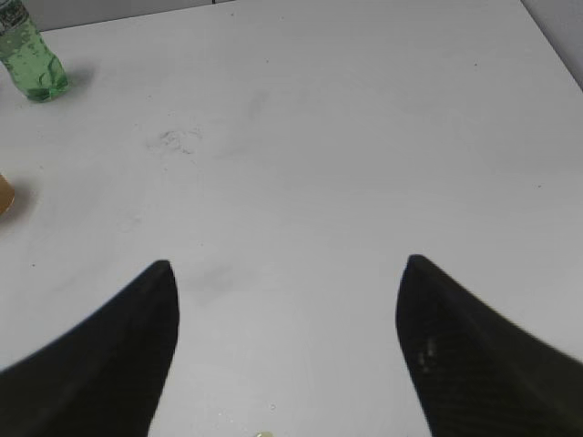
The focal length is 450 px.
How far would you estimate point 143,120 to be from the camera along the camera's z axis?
0.52 meters

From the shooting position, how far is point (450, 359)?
0.09 meters

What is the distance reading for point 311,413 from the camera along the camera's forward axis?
1.001ft

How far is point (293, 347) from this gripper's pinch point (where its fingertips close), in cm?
22.8

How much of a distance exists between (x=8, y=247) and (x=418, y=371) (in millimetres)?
441

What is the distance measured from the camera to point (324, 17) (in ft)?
1.94

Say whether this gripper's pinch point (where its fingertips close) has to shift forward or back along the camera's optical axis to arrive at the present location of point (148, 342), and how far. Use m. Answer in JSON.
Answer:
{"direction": "back", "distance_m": 0.026}

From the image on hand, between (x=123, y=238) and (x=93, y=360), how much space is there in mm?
365

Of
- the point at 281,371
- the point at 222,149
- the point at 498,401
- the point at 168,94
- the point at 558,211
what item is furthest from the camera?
the point at 168,94

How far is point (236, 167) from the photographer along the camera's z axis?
0.45 m

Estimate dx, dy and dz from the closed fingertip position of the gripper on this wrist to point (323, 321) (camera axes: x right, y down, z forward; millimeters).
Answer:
(24, 66, 221)

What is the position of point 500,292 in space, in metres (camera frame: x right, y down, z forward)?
(0.155, 0.068, 0.337)

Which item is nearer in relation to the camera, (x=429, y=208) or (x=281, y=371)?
(x=281, y=371)

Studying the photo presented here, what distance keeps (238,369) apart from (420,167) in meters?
0.24

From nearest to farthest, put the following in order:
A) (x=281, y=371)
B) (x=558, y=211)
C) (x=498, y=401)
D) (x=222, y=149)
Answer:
(x=498, y=401), (x=281, y=371), (x=558, y=211), (x=222, y=149)

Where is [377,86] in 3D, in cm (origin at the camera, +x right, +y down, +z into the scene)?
(9.3, -12.8, 49.4)

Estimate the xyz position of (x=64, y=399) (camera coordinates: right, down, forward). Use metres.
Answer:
(-0.031, 0.027, 0.061)

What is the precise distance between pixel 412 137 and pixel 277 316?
22.1 cm

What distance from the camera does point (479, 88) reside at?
469mm

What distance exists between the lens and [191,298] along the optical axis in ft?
1.21

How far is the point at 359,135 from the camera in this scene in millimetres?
453

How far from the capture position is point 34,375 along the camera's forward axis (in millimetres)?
68

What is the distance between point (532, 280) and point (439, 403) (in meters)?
0.28

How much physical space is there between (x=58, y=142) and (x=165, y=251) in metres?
0.22

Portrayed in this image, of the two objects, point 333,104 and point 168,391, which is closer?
point 168,391

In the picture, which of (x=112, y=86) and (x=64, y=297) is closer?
(x=64, y=297)

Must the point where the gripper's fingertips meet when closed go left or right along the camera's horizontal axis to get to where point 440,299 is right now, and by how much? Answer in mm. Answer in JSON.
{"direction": "right", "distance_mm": 33}
